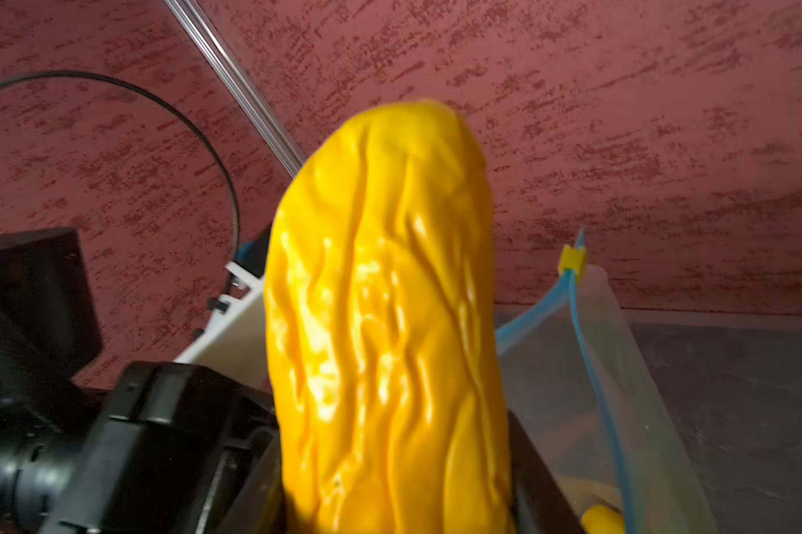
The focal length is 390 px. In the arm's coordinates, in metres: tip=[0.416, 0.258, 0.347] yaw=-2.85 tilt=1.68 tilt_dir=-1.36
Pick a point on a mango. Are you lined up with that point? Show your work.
Mango: at (382, 329)
Spot straight below the gripper: (404, 439)
Gap right in the picture ≈ 0.018 m, ignoring height (the point only appears left of the landing spot because of the viewpoint)
Gap up in the picture ≈ -0.014 m, ignoring height (the point only appears above the landing spot because of the viewpoint)
Picture right, in the arm's axes = (cos(yaw), sin(yaw)) = (cos(-2.85), sin(-2.85)) = (-0.958, -0.287)
Picture up, in the arm's axes = (-sin(yaw), cos(yaw)) = (0.287, -0.958)
Move = gap right × picture right + gap up × picture up = 0.018 × (-0.958, -0.287) + (-0.014) × (0.287, -0.958) = (-0.021, 0.008) m
New position = tip + move = (0.416, 0.258) + (-0.021, 0.008) = (0.395, 0.266) m
Length of the move = √((-0.021)² + 0.008²) = 0.022 m
Lined up (within 0.02 m)? 0.022 ≥ 0.02, so no
